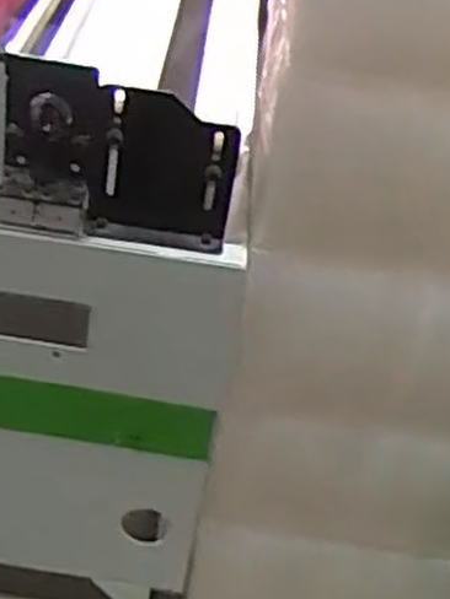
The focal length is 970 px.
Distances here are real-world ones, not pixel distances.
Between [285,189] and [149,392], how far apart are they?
34.1 cm

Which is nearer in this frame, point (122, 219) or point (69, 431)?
point (122, 219)

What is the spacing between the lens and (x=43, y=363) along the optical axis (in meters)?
1.340

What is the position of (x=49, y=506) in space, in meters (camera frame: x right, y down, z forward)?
(-0.271, 0.319, 1.505)

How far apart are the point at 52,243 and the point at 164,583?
65.5 centimetres

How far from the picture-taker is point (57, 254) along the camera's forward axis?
1.219 m

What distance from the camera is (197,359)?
1342mm

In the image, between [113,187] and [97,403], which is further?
[97,403]

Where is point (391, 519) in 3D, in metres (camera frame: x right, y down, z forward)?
(0.249, 0.330, 1.497)

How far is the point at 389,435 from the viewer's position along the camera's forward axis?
4.608 ft

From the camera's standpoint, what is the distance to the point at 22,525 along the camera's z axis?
1527 millimetres

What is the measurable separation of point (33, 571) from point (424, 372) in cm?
73.5

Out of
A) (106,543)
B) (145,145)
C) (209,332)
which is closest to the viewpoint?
(145,145)

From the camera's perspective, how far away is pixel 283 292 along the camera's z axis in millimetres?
1250

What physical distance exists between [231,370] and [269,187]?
10.19 inches

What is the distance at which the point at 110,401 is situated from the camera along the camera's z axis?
4.495ft

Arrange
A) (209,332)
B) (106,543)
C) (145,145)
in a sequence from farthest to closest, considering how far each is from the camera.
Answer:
(106,543) > (209,332) > (145,145)

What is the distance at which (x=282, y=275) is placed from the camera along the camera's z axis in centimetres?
123.1

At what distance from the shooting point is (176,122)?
1137mm

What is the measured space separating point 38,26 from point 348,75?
55.5cm

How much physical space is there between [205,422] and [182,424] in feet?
0.121

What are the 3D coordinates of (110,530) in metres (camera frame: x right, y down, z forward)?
(-0.180, 0.360, 1.526)

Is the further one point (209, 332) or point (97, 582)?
point (97, 582)
